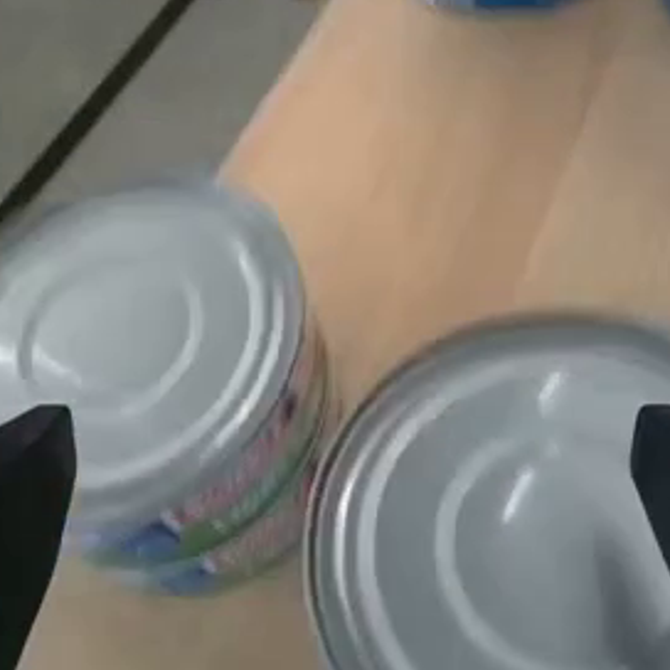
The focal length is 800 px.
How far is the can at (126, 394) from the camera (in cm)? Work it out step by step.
Physical size ≈ 8.2 cm
Edges: (67, 209), (179, 558)
Size in pixels = sqrt((179 - 67)^2 + (558 - 209)^2) = 367 px
Depth = focal length * physical size / size in pixels = 800 * 8.2 / 367 = 17.9 cm
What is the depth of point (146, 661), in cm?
18.8
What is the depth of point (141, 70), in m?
1.841
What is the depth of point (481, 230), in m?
0.236
